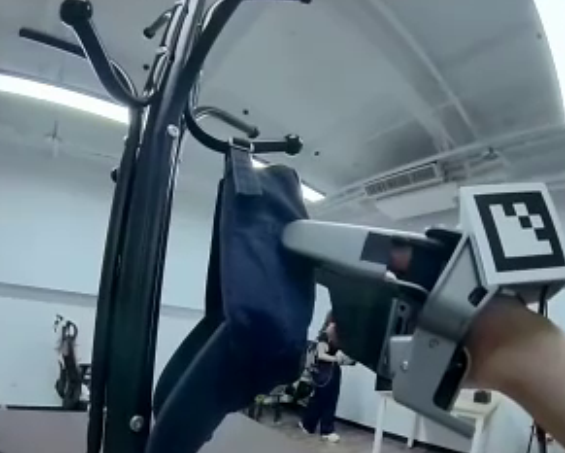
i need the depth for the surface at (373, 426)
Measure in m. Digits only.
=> 3.14
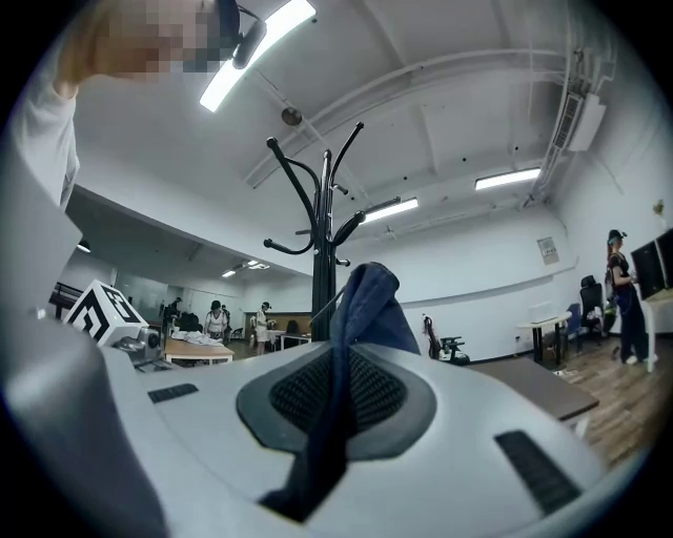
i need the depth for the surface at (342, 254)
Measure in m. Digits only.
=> 4.63
